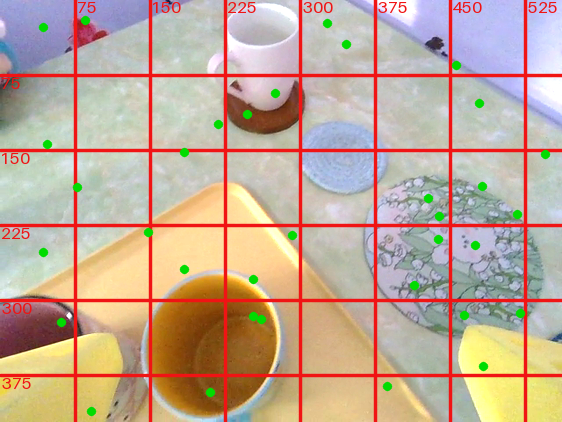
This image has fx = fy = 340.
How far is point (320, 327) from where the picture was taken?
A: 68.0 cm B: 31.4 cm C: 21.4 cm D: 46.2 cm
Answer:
B
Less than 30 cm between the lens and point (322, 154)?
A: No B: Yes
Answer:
A
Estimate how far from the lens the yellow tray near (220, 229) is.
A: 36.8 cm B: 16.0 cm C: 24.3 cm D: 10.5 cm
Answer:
A
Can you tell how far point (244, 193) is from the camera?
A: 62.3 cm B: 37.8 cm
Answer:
B
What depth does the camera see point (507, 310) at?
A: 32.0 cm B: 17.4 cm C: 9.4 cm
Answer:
A
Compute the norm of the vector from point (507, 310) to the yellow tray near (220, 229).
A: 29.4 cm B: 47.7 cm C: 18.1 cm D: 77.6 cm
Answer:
A
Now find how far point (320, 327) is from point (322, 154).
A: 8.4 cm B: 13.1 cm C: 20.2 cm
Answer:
C
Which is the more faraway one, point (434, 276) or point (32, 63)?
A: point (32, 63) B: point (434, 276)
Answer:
A
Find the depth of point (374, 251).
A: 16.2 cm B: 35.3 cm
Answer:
B
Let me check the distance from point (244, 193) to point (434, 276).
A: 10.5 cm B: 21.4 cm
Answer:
B
